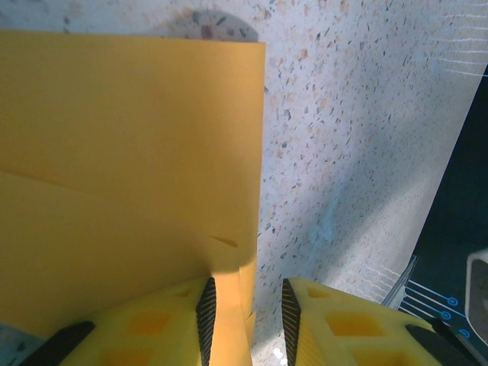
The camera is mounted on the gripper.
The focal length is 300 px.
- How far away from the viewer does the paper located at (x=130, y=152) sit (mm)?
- 60 millimeters.
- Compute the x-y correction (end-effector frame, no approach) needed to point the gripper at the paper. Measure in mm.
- 24 millimeters left, 51 millimeters up.
